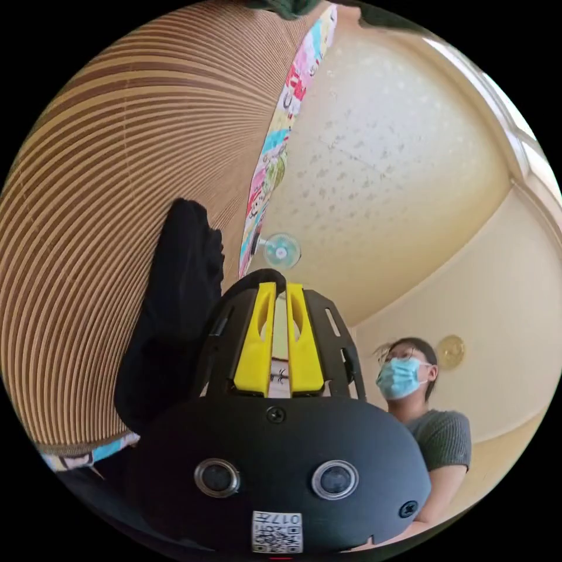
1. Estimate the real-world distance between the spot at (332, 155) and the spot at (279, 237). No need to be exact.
102 cm
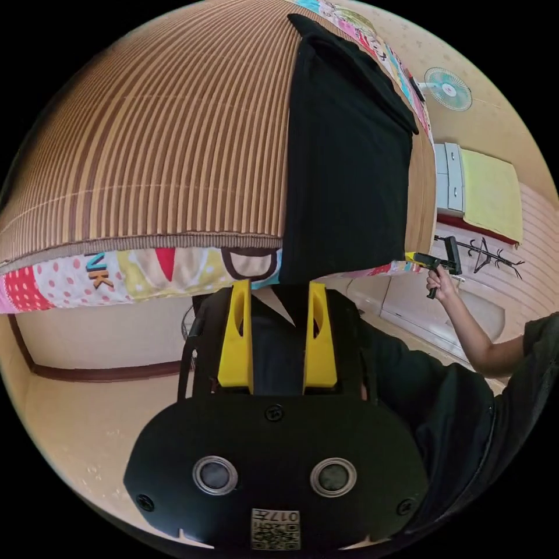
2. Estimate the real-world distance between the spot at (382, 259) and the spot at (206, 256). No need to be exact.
46 cm
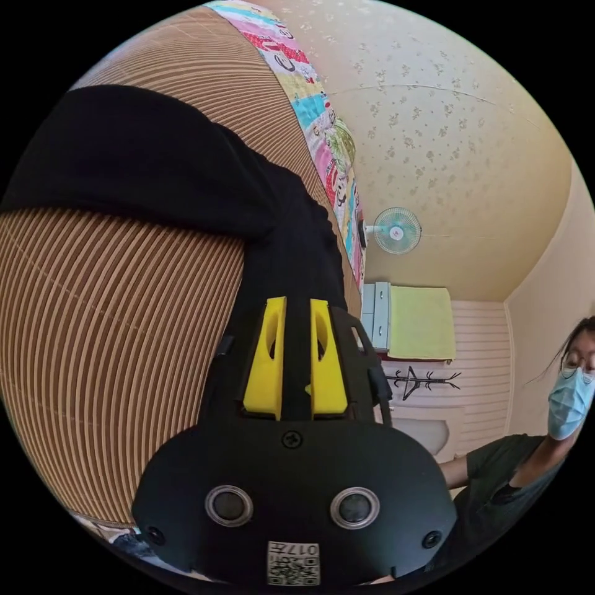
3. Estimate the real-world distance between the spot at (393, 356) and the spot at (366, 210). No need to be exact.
191 cm
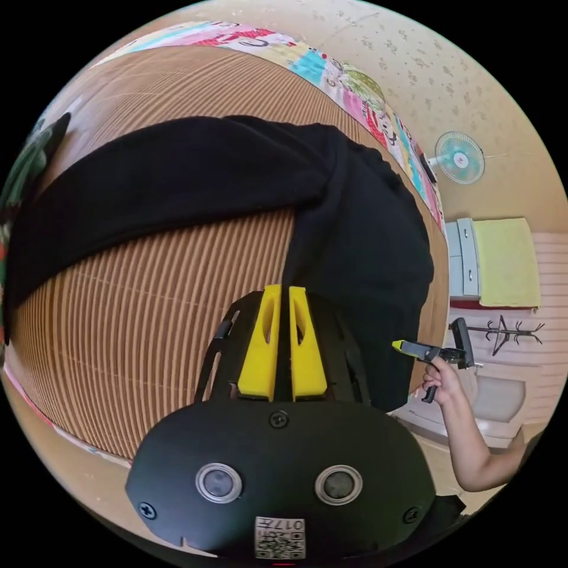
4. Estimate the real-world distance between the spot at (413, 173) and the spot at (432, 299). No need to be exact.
66 cm
